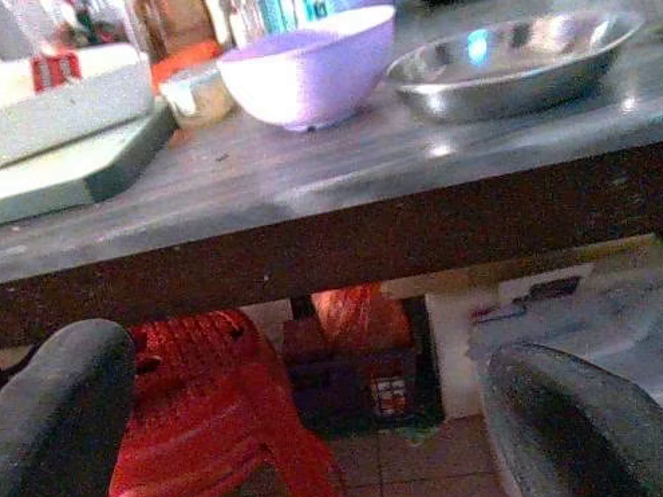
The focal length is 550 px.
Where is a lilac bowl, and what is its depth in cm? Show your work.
Location: (303, 79)
Opposite edges: (237, 101), (391, 50)
Size in the image = √((391 − 237)² + (101 − 50)²) = 162 px
Real size ≈ 11.4 cm
Distance = focal length × real size ÷ size in the image = 550 × 11.4 ÷ 162 = 38.7 cm
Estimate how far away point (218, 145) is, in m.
0.440
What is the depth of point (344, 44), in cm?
34.5
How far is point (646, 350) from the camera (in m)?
0.727
